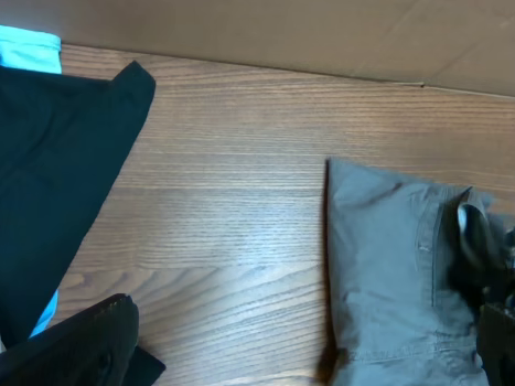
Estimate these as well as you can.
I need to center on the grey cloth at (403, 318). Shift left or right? right
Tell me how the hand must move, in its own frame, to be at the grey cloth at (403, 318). Right: 0.102 m, down: 0.229 m, forward: 0.220 m
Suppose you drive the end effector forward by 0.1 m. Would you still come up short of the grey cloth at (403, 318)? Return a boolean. True
